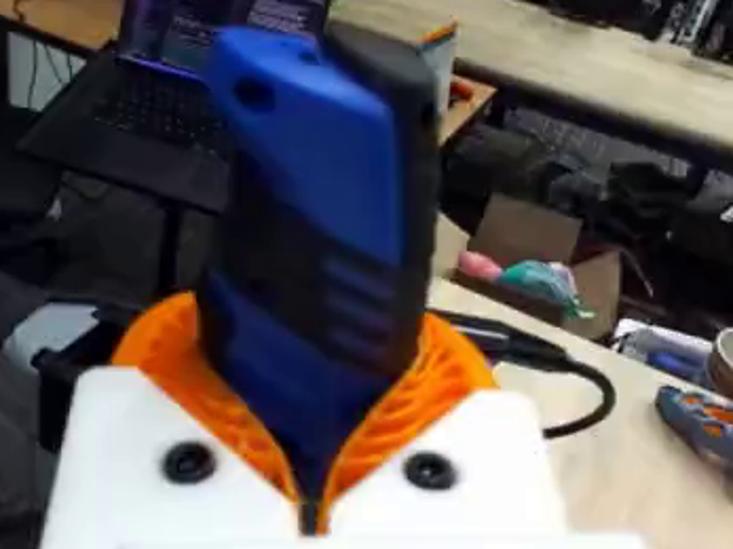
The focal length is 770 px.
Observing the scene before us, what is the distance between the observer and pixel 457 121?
5.461ft

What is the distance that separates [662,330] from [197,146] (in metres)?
0.676

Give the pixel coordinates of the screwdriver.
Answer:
(320, 281)

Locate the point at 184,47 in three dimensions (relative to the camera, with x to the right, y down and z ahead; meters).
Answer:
(-0.266, -0.333, 1.102)

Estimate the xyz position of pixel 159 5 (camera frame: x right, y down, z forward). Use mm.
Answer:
(-301, -393, 1090)

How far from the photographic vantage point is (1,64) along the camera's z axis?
2.026 meters

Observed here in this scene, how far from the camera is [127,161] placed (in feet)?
3.271

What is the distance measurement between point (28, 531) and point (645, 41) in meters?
2.432

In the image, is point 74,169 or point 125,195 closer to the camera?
point 74,169

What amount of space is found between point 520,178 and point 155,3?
179.6 centimetres

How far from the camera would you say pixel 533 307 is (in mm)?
1001

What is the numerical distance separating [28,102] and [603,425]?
229.3cm

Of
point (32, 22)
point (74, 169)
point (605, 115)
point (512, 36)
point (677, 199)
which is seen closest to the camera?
point (74, 169)

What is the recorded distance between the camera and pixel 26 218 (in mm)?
1539

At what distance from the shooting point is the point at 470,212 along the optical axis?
266.7 cm

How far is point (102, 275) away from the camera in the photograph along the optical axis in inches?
84.56

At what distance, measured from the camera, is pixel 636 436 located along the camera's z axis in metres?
0.771

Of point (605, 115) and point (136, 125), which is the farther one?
point (605, 115)
